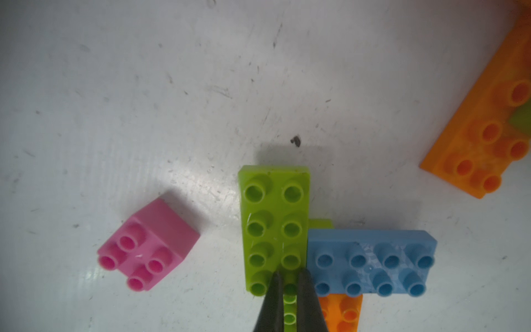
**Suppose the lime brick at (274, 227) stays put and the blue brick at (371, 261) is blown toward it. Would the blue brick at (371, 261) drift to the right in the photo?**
no

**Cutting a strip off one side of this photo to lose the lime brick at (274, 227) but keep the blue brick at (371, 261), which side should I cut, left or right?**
left

